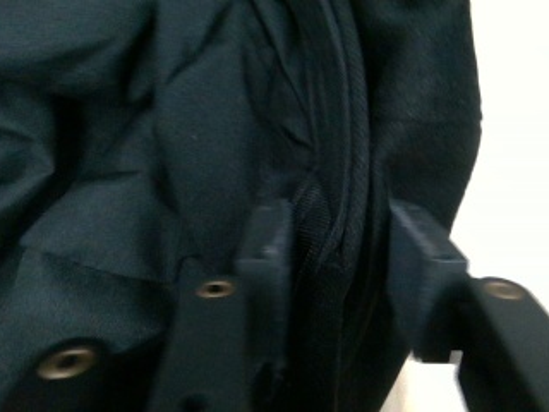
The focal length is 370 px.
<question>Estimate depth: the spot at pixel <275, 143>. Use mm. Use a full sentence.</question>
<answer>The estimated depth of the spot at pixel <275, 143> from the camera is 97 millimeters.</answer>
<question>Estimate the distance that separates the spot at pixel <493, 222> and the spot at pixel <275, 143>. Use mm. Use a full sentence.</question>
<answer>From the spot at pixel <493, 222> to the spot at pixel <275, 143> it is 87 millimeters.</answer>
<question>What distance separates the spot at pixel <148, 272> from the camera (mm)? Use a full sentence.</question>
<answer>From the viewpoint of this photo, the spot at pixel <148, 272> is 111 millimeters away.</answer>
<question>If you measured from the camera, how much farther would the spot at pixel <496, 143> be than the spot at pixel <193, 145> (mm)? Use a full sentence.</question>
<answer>Relative to the spot at pixel <193, 145>, the spot at pixel <496, 143> is further back by 37 millimeters.</answer>
